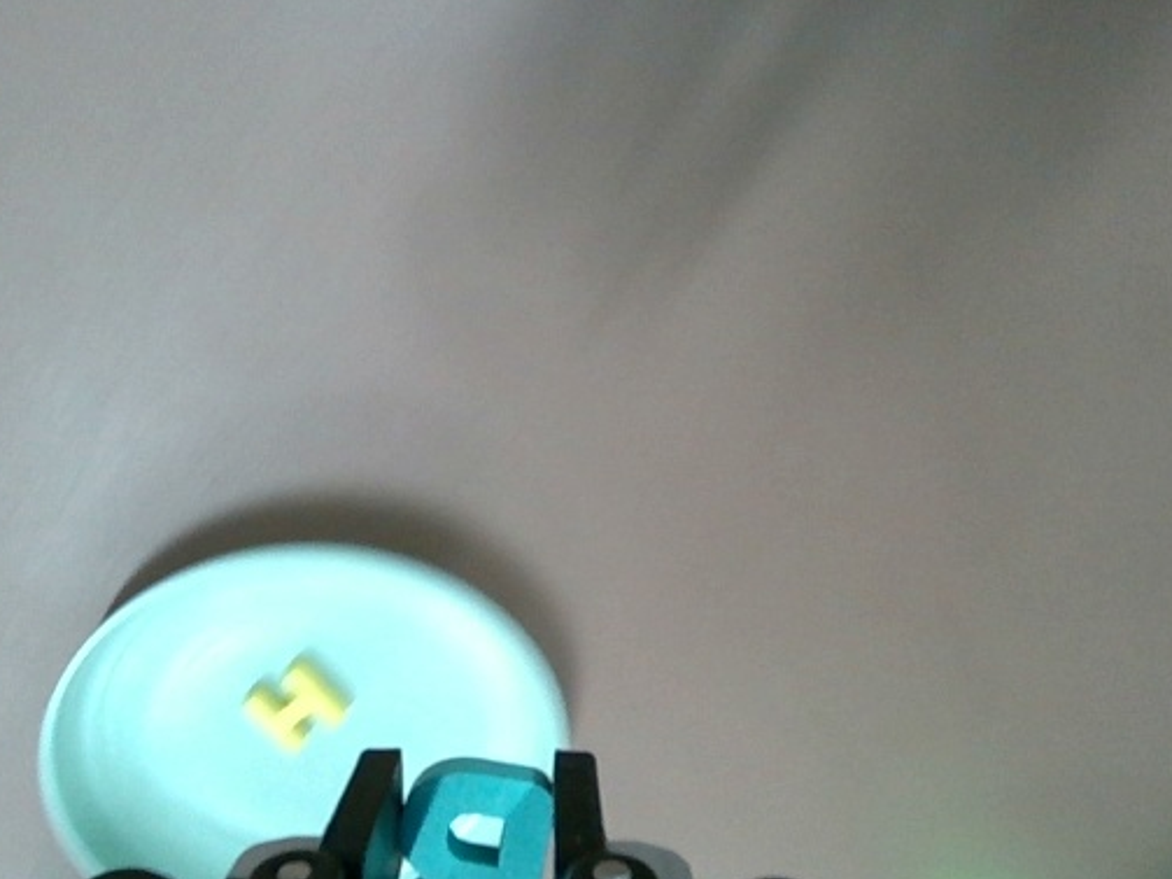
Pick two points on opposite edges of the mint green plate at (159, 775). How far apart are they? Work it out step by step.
Actual size ≈ 18.6 cm
Edges: (42, 786), (512, 618)
Size in the image = sqrt((512 - 42)^2 + (786 - 618)^2) = 499 px
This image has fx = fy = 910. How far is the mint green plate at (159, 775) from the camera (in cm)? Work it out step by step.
Distance from the camera = focal length * actual size / size in the image = 910 * 18.6 / 499 = 33.9 cm
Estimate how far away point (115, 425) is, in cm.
31.6
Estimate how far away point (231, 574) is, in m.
0.332
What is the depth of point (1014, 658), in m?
0.412
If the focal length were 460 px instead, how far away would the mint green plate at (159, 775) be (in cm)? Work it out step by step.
Distance from the camera = focal length * actual size / size in the image = 460 * 18.6 / 499 = 17.1 cm
